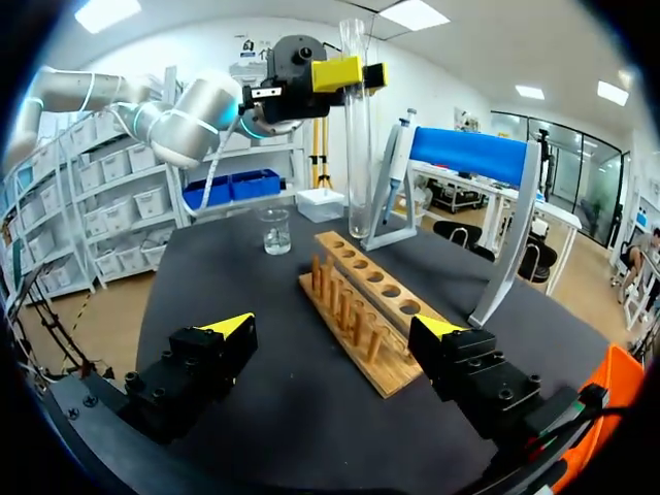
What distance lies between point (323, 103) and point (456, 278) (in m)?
0.37

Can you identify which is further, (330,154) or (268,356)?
(330,154)

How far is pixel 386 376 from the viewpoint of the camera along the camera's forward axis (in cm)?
19.6

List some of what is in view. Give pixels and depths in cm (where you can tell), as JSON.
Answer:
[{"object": "blue stand", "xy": [470, 155], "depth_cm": 26.6}, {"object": "glass beaker", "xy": [275, 232]}, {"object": "held tube", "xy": [359, 133]}, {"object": "rack", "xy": [367, 316]}]

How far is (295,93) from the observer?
0.581ft

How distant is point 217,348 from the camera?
6.1 centimetres

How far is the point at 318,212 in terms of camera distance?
607mm

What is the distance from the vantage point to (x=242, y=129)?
11.46 inches

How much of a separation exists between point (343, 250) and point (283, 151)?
87.46 inches

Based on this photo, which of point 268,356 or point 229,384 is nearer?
point 229,384

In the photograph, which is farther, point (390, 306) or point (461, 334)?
point (390, 306)

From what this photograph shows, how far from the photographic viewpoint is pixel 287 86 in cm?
17.1

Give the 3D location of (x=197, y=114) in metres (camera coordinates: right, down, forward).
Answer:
(-0.213, -0.196, 0.247)

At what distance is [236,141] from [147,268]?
1.36 meters

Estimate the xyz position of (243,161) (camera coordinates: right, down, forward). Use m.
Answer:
(-0.952, -0.835, 2.046)

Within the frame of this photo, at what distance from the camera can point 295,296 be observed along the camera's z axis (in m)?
0.34

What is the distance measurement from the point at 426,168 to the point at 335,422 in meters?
2.12

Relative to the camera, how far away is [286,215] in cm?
45.8
